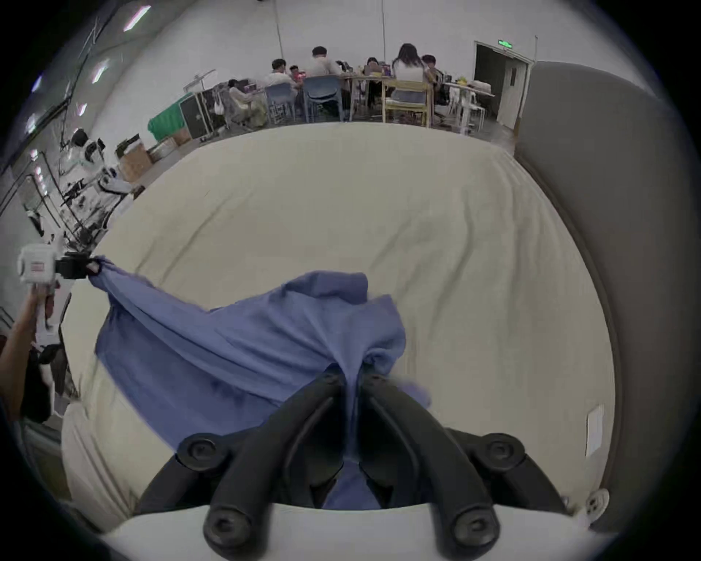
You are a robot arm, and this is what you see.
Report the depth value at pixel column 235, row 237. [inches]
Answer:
The depth is 15 in.
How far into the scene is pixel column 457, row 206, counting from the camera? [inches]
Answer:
Somewhere near 15 in.
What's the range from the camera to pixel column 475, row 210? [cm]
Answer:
About 38 cm.
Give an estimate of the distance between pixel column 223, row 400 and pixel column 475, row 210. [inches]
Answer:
I'd say 21 in.
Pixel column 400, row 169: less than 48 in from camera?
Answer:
yes
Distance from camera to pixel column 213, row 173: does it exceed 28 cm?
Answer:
yes
